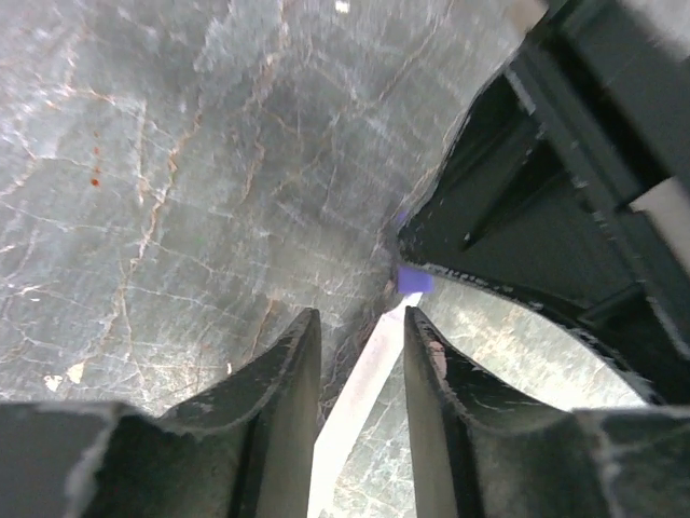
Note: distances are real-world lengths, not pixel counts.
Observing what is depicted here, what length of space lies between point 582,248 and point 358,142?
0.324ft

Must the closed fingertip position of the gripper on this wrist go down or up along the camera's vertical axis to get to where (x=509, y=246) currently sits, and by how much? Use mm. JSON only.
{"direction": "up", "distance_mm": 22}

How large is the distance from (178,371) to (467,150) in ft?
0.398

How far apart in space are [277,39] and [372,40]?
37mm

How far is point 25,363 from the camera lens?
156 millimetres

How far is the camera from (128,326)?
0.531ft

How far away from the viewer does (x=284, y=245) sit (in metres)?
0.173

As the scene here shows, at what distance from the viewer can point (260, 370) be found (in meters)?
0.095

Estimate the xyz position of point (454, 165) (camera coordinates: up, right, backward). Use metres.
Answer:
(0.028, 0.033, -0.140)

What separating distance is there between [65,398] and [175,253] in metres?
0.059

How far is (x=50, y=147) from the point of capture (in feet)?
0.519

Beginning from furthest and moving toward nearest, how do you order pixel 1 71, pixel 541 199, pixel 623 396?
1. pixel 623 396
2. pixel 1 71
3. pixel 541 199

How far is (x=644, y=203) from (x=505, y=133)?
0.056m

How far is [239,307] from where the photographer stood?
16.9cm

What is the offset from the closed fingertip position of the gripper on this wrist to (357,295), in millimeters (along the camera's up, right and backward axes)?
(5, -1, -29)

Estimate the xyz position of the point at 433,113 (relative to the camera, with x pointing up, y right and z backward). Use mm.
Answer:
(58, 36, -186)

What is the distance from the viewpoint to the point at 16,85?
0.157 meters

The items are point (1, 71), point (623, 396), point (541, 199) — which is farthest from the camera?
point (623, 396)

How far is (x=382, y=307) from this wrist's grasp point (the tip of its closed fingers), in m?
0.032

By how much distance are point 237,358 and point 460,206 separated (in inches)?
3.71

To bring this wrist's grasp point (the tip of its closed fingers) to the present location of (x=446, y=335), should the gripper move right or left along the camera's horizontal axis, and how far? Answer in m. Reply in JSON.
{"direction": "right", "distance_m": 0.035}

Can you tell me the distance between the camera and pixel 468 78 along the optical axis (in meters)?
0.189

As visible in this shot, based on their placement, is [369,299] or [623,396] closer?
[369,299]

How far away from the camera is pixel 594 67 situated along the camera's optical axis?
0.082 meters

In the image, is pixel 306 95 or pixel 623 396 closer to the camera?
pixel 306 95

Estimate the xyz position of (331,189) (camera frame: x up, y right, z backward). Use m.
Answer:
(0.026, -0.005, -0.177)

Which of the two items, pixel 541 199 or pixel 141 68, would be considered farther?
pixel 141 68
